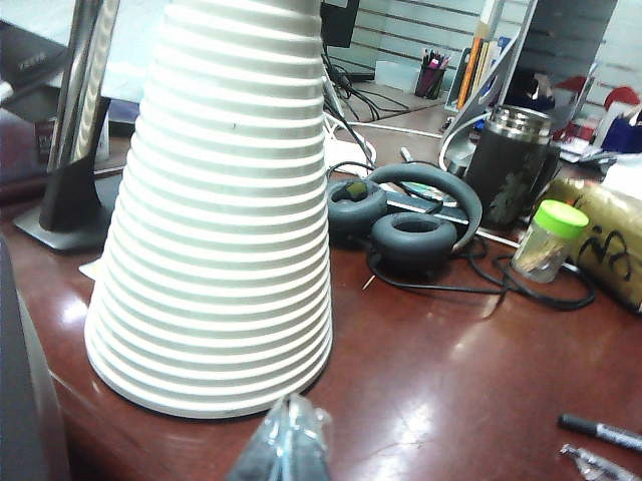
Operator: Compute the lateral displacement of the black pen at (x=602, y=432) from the center of the fingertips.
Robot: Right 7.5 inches
